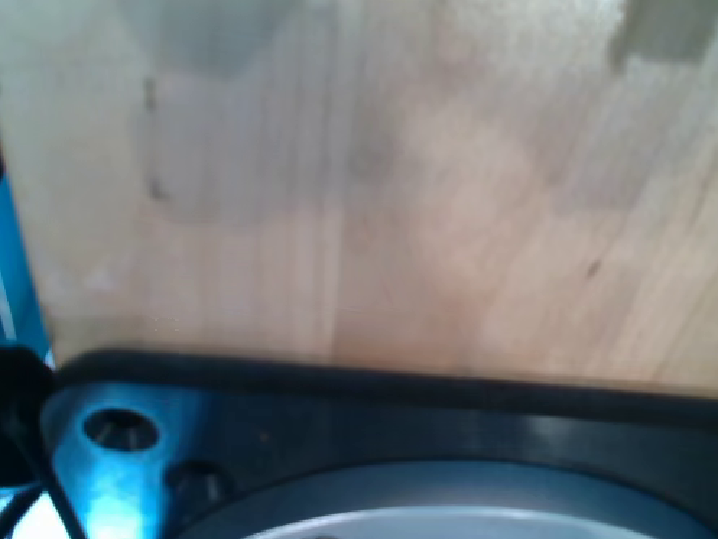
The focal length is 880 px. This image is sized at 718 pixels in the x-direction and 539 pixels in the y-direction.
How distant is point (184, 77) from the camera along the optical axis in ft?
0.34

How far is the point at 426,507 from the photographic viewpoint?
139mm

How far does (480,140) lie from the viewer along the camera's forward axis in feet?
0.36

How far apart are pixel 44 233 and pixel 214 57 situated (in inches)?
1.52

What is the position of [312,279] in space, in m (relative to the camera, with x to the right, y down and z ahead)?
(-0.007, 0.001, 0.126)

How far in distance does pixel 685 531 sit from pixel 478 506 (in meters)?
0.04

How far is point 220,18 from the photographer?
0.10 metres

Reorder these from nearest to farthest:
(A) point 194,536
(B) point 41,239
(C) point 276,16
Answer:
(C) point 276,16, (B) point 41,239, (A) point 194,536

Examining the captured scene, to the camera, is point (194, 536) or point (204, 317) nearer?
point (204, 317)

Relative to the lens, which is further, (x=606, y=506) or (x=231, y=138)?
(x=606, y=506)

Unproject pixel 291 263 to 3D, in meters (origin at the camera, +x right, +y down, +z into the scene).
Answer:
(-0.010, -0.001, 0.124)

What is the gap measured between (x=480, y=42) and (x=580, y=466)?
76 mm

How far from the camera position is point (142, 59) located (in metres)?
0.10

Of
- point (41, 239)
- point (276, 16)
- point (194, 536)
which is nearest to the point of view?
point (276, 16)

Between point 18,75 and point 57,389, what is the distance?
53 mm

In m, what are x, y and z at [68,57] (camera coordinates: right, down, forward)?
(-0.034, -0.025, 0.104)

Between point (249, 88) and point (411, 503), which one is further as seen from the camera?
point (411, 503)

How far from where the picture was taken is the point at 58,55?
0.10 meters

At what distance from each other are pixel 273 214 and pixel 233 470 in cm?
5.2

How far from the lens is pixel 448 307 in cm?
12.9

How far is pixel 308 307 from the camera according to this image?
0.13 metres

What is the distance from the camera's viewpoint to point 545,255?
0.401 feet
